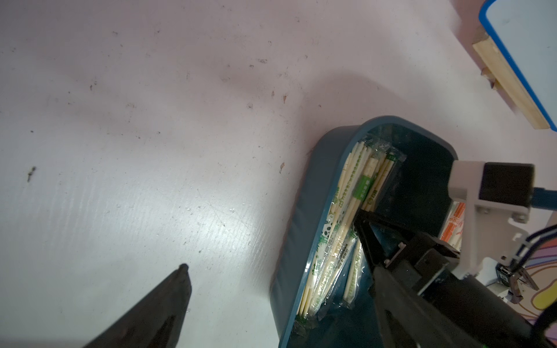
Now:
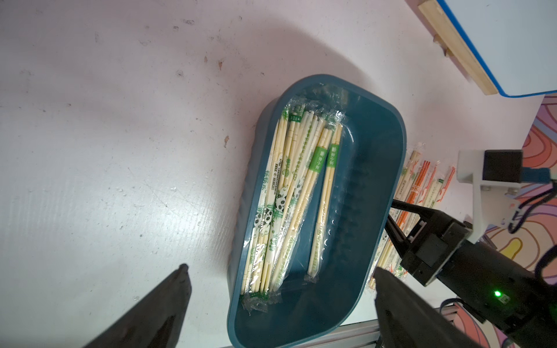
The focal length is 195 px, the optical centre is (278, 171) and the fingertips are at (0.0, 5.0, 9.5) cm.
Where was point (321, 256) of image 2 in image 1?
[358, 283]
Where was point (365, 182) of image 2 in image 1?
[408, 212]
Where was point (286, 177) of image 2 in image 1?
[334, 204]
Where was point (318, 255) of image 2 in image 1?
[355, 281]
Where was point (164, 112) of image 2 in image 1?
[233, 140]
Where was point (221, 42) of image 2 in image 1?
[287, 78]
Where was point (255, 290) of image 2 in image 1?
[297, 313]
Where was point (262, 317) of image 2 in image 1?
[299, 341]
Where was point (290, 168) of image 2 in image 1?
[338, 195]
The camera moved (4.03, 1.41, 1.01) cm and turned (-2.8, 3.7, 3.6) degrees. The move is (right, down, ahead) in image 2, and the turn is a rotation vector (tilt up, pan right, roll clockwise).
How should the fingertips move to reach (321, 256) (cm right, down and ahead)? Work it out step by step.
Same point in image 1: (358, 283)
Lens distortion: small
Corrected for the turn = (358, 283) rotated by (2.8, -3.7, -3.6) degrees = (348, 264)
Disparity in x = 348 - 321 = 27 px
Pixels from centre = 348 - 278 = 70 px
Depth = (focal length · move right - pixels from centre · move ahead) / disparity = (195 · 4.03 - 70 · 1.01) / 27 = (785.85 - 70.7) / 27 = 715.15 / 27 = 26.5 cm
Right of the camera ≈ 5.8 cm
Down from the camera ≈ 10.9 cm
Offset = (right, down, depth) - fingertips = (5.8, 10.9, 26.5) - (0.0, 5.0, 9.5) = (5.8, 5.9, 17.0) cm
If I closed now, would that point be between the fingertips? no
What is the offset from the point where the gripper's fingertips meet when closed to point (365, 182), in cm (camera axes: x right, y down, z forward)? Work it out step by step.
Same point in image 1: (408, 212)
Lens distortion: small
Corrected for the turn = (408, 212) rotated by (2.8, -3.7, -3.6) degrees = (392, 193)
Disparity in x = 392 - 365 = 27 px
Pixels from centre = 392 - 278 = 114 px
Depth = (focal length · move right - pixels from centre · move ahead) / disparity = (195 · 4.03 - 114 · 1.01) / 27 = (785.85 - 115.14) / 27 = 670.71 / 27 = 24.8 cm
Right of the camera ≈ 11.0 cm
Down from the camera ≈ 1.3 cm
Offset = (right, down, depth) - fingertips = (11.0, 1.3, 24.8) - (0.0, 5.0, 9.5) = (11.0, -3.7, 15.3) cm
If I closed now, would that point be between the fingertips? no
